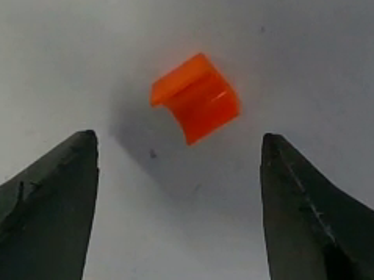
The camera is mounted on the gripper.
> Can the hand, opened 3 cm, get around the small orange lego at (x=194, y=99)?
yep
